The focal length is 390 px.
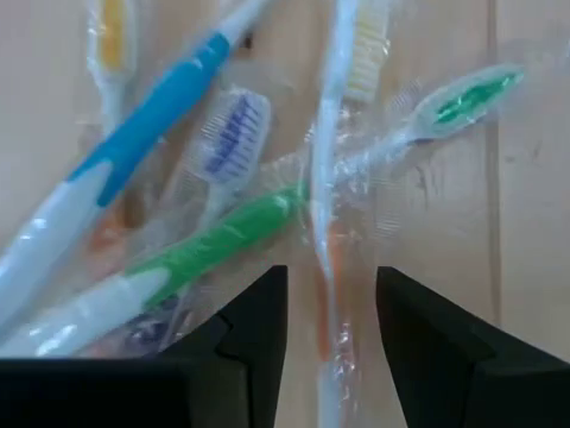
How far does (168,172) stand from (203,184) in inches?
0.49

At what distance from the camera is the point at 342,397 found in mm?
121

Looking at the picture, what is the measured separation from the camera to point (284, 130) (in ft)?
0.400

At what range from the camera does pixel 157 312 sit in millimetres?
122

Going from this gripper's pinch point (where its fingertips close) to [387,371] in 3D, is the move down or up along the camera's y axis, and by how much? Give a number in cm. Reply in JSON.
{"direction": "down", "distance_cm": 3.1}

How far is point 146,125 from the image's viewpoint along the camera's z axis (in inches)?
4.59

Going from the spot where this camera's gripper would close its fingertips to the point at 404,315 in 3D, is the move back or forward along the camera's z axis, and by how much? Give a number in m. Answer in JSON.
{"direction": "back", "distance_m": 0.029}

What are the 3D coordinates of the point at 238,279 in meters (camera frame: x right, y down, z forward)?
(-0.015, 0.021, 0.123)

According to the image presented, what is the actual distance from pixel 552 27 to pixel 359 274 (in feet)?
0.315

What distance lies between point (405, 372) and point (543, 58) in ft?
0.338

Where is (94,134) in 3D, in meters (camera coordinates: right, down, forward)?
(-0.062, -0.026, 0.127)

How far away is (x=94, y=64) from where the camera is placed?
0.126 metres

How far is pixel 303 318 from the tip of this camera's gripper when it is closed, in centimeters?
2.1

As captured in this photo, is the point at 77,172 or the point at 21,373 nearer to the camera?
the point at 21,373

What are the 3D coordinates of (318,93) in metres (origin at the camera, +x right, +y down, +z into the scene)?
(0.011, -0.038, 0.121)

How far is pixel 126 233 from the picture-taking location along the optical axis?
126 mm

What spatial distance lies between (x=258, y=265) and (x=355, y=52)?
7.4cm

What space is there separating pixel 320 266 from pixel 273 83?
0.196 feet

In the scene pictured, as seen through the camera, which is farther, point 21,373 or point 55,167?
point 55,167

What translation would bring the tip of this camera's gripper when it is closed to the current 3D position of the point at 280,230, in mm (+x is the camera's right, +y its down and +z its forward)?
(-15, -14, 13)

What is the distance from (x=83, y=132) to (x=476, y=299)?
0.136 metres

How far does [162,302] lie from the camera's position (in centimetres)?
12.2

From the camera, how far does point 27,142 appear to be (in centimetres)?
12.9

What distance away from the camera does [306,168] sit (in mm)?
121
